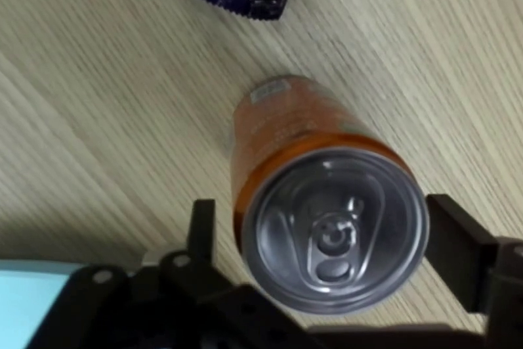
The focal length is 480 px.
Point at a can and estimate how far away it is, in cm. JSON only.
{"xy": [331, 221], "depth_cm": 13.7}
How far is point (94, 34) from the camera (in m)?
0.212
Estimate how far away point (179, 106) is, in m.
0.225
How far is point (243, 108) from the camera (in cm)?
20.2
